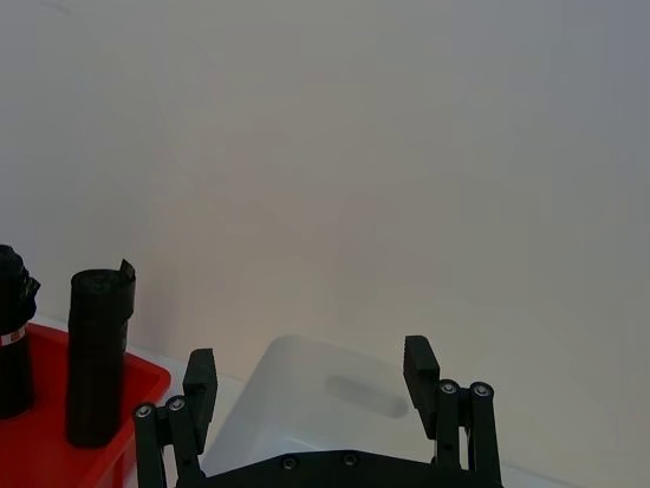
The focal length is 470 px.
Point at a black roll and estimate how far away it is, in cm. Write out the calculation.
Location: (101, 292)
Edge pixels: (69, 351), (123, 355)
Size in pixels = √((123 - 69)² + (355 - 351)²) = 54 px
True size ≈ 4.3 cm
Depth = focal length · true size / size in pixels = 470 · 4.3 / 54 = 37.4 cm
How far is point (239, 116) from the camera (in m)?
0.423
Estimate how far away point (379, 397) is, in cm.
42.7
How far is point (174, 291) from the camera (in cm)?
50.2
